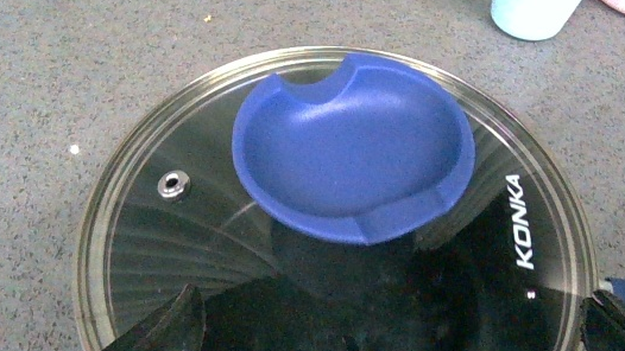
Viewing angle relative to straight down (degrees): 38°
